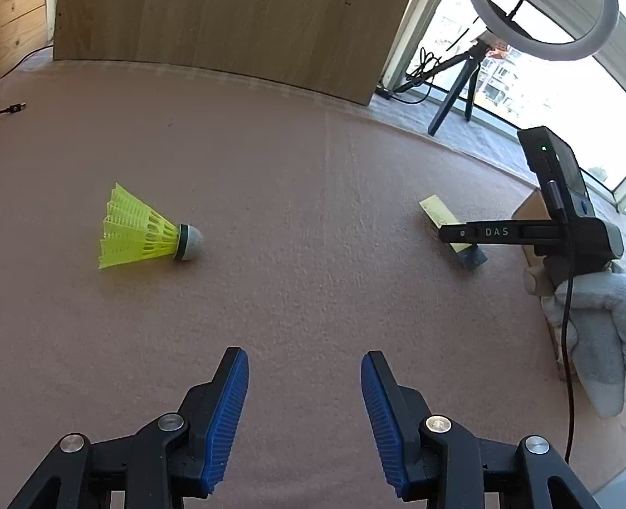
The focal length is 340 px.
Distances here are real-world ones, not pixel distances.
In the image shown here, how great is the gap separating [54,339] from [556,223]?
1.238ft

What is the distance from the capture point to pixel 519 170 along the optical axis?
588 millimetres

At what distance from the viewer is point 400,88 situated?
0.581m

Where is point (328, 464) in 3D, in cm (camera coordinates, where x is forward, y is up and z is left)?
(19.6, -13.8, -1.1)

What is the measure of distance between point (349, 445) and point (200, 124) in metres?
0.360

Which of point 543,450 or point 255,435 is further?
point 255,435

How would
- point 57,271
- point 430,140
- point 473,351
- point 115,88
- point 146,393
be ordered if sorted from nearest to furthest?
point 146,393 < point 57,271 < point 473,351 < point 115,88 < point 430,140

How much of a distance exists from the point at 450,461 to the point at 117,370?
0.684ft

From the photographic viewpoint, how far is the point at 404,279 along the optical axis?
1.021 ft

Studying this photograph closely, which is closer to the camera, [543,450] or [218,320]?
[543,450]

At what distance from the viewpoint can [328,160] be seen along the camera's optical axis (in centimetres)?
38.6

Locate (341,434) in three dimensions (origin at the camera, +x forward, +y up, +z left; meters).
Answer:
(0.211, -0.123, -0.020)

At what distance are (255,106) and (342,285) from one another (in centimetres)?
27.7

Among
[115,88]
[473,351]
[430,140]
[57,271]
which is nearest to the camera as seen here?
[57,271]

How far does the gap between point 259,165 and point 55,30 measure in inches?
18.36

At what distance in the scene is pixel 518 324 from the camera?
1.065 feet

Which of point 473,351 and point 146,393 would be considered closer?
point 146,393

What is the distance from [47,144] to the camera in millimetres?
283

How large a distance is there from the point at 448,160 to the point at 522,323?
270 mm

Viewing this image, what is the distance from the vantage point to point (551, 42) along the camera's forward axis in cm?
38.4

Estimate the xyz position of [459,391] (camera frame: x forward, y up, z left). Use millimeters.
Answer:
(256, -115, -125)

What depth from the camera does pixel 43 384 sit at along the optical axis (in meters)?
0.165

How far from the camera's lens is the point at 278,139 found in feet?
1.267
